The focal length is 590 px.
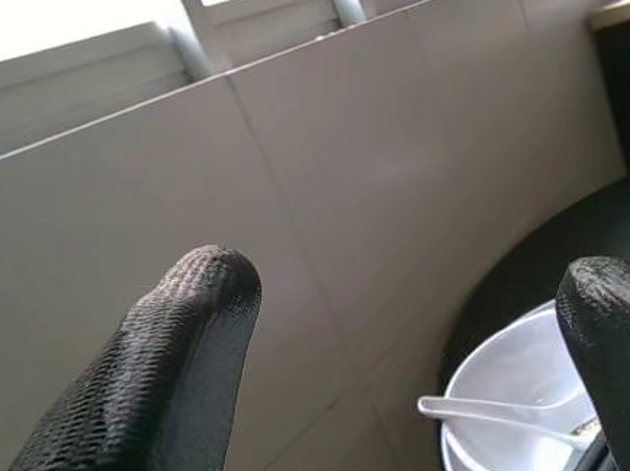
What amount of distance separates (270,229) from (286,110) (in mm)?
82

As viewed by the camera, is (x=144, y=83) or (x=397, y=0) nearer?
(x=144, y=83)

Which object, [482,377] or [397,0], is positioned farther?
[397,0]

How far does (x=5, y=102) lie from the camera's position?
0.37 metres

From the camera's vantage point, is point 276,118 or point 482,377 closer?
point 482,377

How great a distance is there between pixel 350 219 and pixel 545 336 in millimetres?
168

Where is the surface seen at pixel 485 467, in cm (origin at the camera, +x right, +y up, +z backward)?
(7.6, -10.4, -26.2)

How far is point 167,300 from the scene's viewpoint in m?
0.08

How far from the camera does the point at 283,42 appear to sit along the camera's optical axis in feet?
1.67

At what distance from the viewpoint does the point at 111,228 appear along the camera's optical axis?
0.32 metres

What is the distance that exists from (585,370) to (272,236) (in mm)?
311

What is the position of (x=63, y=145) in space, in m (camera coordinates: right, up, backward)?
(-0.127, 0.046, -0.310)

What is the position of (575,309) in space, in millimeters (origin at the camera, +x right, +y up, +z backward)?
(41, -12, -91)

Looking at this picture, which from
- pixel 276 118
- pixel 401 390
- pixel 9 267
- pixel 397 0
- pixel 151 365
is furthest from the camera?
pixel 397 0

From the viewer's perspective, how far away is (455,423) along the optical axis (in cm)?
28.0

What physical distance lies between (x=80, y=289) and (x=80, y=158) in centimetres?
6.7

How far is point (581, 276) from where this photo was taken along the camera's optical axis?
89 millimetres

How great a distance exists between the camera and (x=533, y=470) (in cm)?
26.2

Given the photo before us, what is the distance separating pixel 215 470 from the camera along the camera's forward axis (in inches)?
3.17

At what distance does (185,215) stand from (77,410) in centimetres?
29.4

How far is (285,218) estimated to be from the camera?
39.9 centimetres

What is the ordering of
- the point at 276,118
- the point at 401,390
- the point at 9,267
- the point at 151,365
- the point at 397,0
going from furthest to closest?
the point at 397,0 > the point at 401,390 > the point at 276,118 > the point at 9,267 > the point at 151,365

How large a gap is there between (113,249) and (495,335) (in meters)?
0.21
